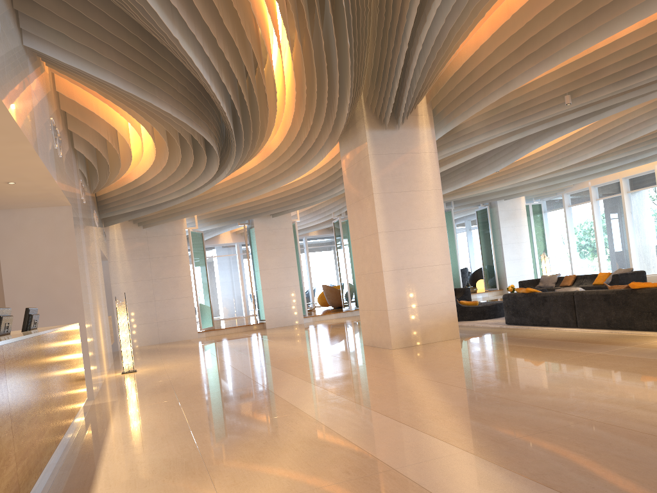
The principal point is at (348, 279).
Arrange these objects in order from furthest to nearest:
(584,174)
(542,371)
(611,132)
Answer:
(584,174) → (611,132) → (542,371)

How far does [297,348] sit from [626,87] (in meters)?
7.07

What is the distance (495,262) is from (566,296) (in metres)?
12.7

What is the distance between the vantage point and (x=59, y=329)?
5256mm

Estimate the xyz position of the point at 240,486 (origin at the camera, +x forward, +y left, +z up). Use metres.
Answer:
(3.42, 0.64, -1.24)

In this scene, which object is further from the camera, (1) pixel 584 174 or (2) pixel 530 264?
(2) pixel 530 264

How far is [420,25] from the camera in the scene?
5.81 metres

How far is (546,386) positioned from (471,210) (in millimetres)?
20424

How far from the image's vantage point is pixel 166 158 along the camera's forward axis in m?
10.8

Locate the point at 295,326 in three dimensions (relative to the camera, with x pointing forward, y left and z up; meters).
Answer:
(17.65, 1.64, -1.46)

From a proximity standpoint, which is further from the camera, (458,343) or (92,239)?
(92,239)

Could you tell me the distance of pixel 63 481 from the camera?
397 centimetres

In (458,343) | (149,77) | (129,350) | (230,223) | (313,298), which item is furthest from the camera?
(313,298)

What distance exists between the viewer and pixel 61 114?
25.0ft

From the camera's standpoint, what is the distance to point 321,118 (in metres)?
9.02

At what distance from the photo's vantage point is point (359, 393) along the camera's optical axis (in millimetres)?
5836

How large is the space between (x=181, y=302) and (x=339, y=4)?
12276mm

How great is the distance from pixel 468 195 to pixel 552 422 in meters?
15.3

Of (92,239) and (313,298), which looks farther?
(313,298)

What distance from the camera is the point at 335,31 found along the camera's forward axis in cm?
815

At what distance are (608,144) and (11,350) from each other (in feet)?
44.0

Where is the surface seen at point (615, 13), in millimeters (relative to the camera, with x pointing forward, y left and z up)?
(6000, -2820, 2806)

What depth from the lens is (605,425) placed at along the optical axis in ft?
12.3
